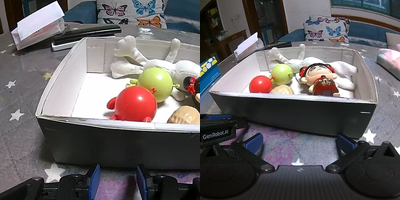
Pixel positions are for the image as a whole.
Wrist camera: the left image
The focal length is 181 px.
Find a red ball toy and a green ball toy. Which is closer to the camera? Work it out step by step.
Red ball toy: at (135, 105), depth: about 19.2 cm
Green ball toy: at (155, 81), depth: about 22.6 cm
Comparison: 19.2 < 22.6
Closer: red ball toy
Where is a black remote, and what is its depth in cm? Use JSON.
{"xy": [88, 32], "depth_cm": 39.0}
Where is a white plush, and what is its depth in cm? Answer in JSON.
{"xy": [180, 68], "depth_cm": 26.1}
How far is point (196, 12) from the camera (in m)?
1.491
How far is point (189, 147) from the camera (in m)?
0.150
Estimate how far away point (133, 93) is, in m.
0.196
